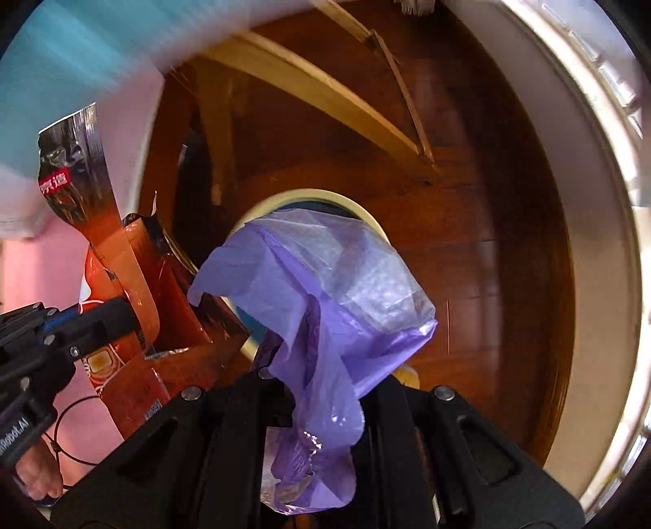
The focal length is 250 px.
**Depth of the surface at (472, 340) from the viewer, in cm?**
Somewhere near 44 cm.

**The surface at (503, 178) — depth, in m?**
The depth is 0.46 m.

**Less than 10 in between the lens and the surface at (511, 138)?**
no

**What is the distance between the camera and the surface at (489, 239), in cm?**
Maybe 46 cm.

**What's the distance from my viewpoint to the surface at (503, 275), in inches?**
It's roughly 17 in from the lens.

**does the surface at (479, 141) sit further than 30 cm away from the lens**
yes

